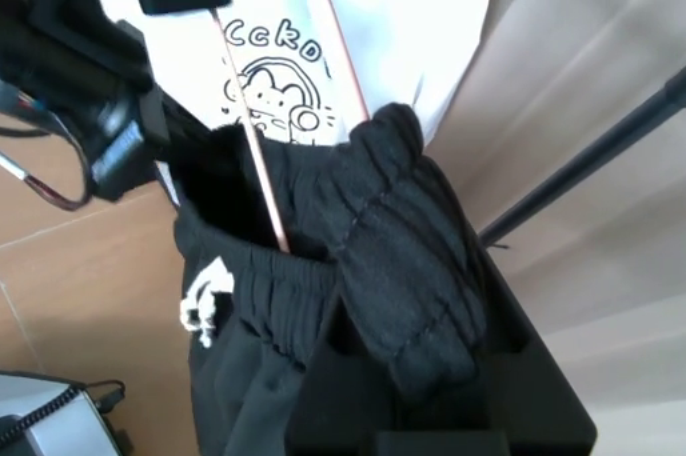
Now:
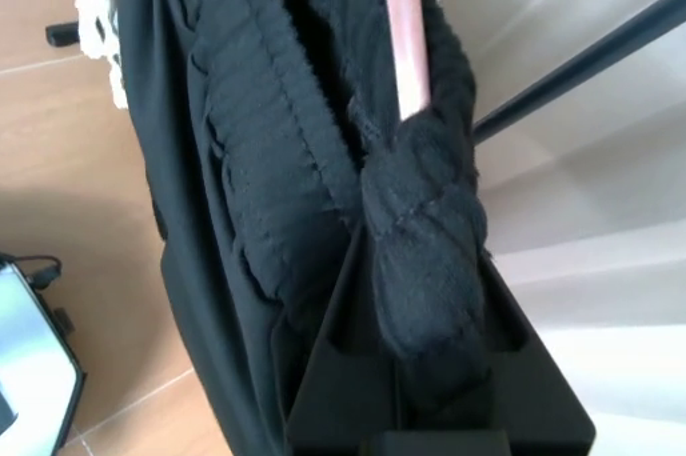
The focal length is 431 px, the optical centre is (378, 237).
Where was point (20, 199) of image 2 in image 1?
[90, 328]
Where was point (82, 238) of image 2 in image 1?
[142, 358]
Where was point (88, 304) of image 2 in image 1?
[147, 423]
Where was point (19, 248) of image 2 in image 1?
[88, 375]
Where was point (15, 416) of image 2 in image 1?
out of view
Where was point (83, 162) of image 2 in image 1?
[143, 288]
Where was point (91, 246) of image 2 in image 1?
[150, 365]
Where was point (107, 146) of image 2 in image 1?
[164, 271]
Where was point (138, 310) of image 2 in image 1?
[192, 425]
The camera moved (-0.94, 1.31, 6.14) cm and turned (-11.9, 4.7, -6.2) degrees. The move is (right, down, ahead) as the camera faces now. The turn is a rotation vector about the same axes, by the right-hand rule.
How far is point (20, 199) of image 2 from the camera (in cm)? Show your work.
Match in image 1: (90, 328)
Lens distortion: too large to triangulate
Estimated depth ~ 95.7 cm
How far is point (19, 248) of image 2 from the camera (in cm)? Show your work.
Match in image 1: (88, 375)
Lens distortion: too large to triangulate
Estimated depth ~ 94.7 cm
